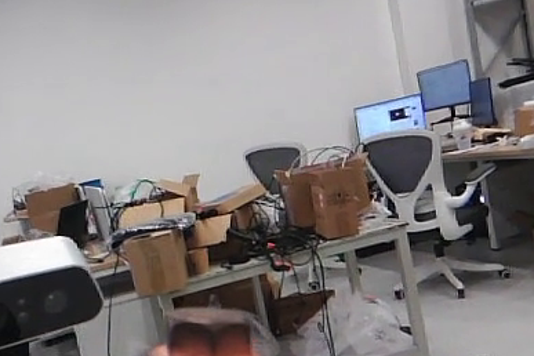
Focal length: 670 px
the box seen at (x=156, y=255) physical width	0.19m
